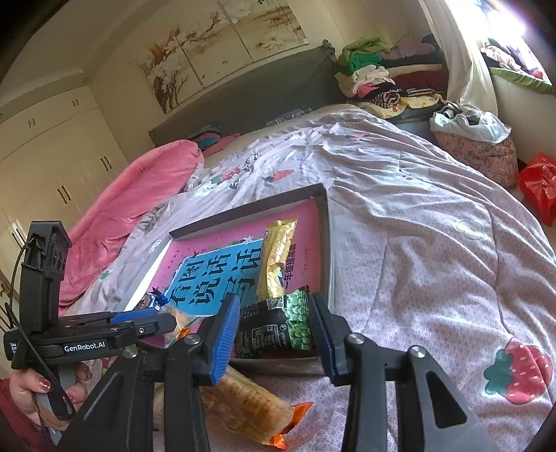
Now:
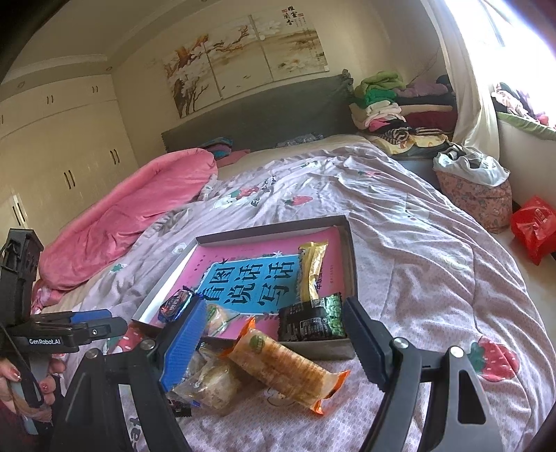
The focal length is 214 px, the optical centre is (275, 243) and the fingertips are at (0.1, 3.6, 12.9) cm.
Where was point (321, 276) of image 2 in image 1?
[293, 263]
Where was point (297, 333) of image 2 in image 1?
[249, 345]
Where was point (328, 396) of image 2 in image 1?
[285, 431]
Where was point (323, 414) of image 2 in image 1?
[284, 448]
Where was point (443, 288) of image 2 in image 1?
[456, 268]
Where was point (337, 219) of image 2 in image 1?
[314, 189]
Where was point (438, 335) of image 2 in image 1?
[450, 339]
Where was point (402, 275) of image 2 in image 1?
[398, 252]
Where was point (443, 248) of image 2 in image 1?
[451, 211]
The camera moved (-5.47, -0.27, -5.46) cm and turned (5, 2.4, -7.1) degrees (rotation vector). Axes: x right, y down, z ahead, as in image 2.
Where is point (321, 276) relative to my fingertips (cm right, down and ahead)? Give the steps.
Match in image 1: (293, 263)
Lens distortion: small
Corrected for the turn = (293, 263) rotated by (-5, -2.4, 7.1) degrees = (280, 283)
Shift in x = 280 - 321 = -41 px
Pixels from centre = 280 - 275 = 5 px
Depth = (focal length * move right - pixels from centre * move ahead) / shift = (214 * (-5.47) - 5 * (-5.46)) / (-41) = (-1170.58 - (-27.3)) / (-41) = -1143.28 / (-41) = 27.9 cm
Right of the camera ≈ 6.1 cm
Down from the camera ≈ 4.5 cm
From the fingertips = (right, down, depth) - fingertips = (6.1, 4.5, 27.9) - (0.1, 3.6, 12.9) = (6.0, 0.9, 15.0) cm
Between the fingers? no
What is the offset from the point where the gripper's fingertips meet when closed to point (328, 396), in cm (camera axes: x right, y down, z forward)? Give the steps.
Match in image 1: (285, 431)
Lens distortion: too large to triangulate
Estimated depth ≈ 13.3 cm
Right of the camera ≈ 4.1 cm
Down from the camera ≈ 12.1 cm
From the fingertips = (right, down, depth) - fingertips = (4.1, 12.1, 13.3) - (0.1, 3.6, 12.9) = (4.0, 8.5, 0.4) cm
Between the fingers? no
